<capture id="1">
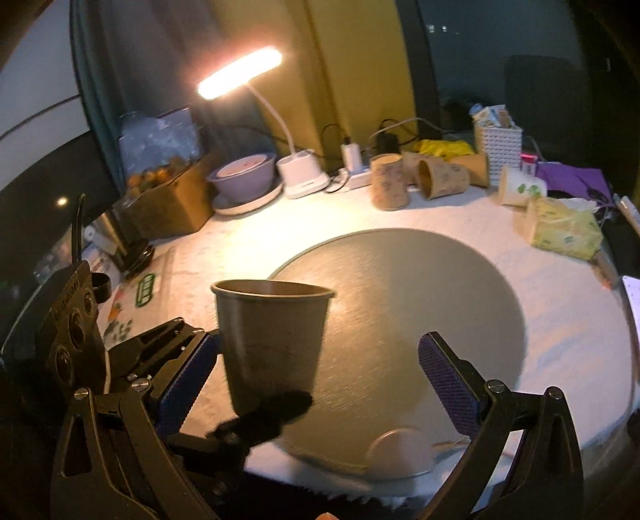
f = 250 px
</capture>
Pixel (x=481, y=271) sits 24.4 centimetres from the camera.
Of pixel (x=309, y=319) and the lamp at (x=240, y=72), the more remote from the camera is the lamp at (x=240, y=72).
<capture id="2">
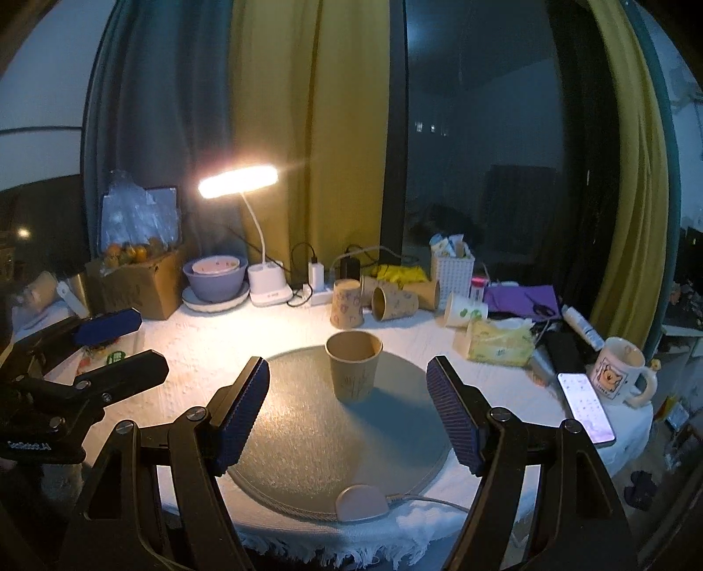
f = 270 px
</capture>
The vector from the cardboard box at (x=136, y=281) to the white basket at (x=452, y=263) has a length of 71.9 centimetres.
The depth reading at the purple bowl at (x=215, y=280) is 54.8 centimetres.
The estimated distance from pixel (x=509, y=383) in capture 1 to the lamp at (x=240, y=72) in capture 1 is 53.6 centimetres.
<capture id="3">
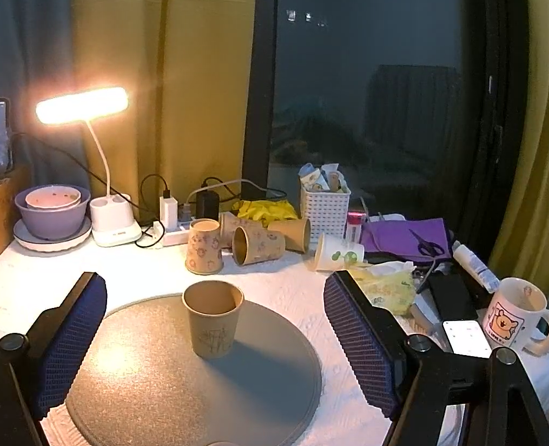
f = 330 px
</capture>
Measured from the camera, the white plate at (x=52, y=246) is 52.2 centimetres away.
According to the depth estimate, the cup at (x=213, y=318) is 35.7 centimetres from the camera.
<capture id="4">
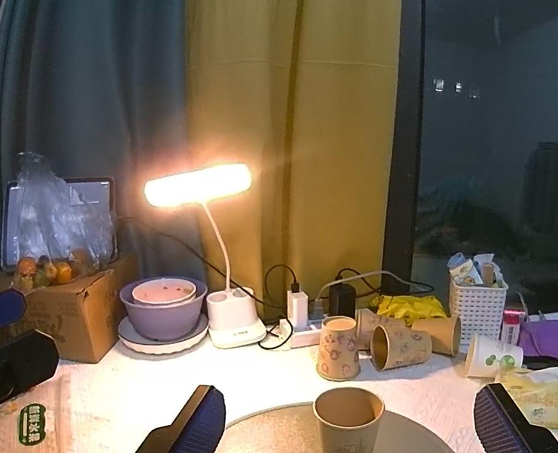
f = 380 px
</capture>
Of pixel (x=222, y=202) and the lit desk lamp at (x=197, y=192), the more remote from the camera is pixel (x=222, y=202).
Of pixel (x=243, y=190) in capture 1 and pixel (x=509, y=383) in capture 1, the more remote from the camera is pixel (x=243, y=190) in capture 1.
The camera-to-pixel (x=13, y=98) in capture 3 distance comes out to 53.2 centimetres.
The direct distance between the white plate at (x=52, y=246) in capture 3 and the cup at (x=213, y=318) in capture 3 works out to 38.6 centimetres.
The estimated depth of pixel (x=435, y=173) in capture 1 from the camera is 35.2 centimetres.
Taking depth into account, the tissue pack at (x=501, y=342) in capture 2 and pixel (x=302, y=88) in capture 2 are 66.7 centimetres apart.
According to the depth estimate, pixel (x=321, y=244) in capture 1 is 36.6 centimetres from the camera.
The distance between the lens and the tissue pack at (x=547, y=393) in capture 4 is 35.8 centimetres.
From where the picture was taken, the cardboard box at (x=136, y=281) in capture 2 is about 45.8 centimetres away.
